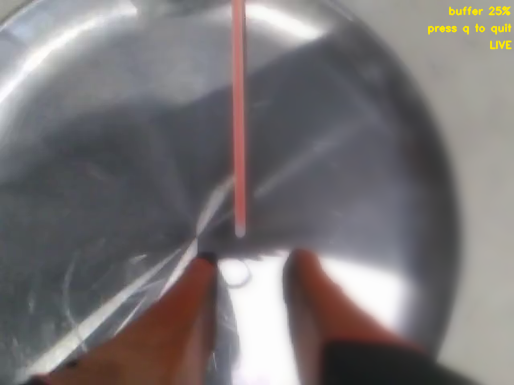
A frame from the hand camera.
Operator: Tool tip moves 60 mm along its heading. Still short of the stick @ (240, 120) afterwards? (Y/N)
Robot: Y.
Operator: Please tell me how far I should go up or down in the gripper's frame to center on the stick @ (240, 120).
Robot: 29 mm up.
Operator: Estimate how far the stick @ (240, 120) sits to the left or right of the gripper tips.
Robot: 6 mm to the left.
